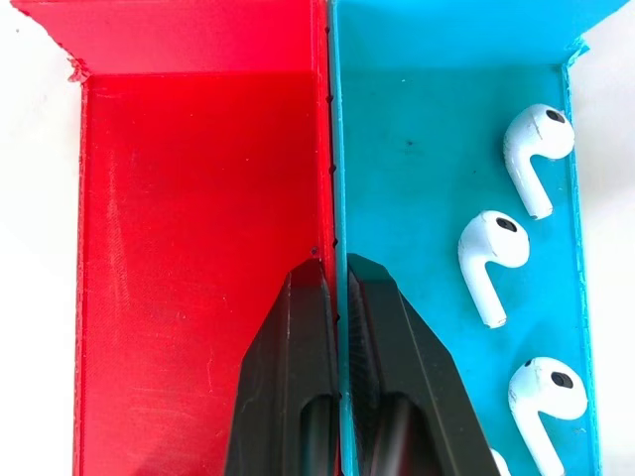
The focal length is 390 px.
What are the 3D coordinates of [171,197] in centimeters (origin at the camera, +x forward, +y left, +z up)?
(13.2, 4.7, 1.3)

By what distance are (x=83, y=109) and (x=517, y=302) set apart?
0.174 m

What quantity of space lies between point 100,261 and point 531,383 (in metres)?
0.153

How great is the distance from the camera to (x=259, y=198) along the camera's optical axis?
129 millimetres

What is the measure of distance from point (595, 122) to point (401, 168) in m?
0.077

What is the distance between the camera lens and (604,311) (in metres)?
0.143

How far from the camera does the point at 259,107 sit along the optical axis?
133mm

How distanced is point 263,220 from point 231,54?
56 mm

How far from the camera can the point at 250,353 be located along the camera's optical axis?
66mm

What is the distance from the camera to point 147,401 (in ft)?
0.416

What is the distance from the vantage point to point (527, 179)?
5.81 inches

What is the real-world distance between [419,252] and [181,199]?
0.088m

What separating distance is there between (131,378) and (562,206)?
16.8 cm

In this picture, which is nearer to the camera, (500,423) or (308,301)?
(308,301)

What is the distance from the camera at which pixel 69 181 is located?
137mm

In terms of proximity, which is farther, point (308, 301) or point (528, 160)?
point (528, 160)

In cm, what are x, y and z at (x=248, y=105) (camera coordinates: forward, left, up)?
(13.4, 2.2, 4.5)

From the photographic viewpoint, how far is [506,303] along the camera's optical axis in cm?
14.7

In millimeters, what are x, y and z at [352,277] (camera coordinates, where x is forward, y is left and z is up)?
(80, -8, -8)

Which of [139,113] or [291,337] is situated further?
[139,113]

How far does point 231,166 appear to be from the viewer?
0.131 meters
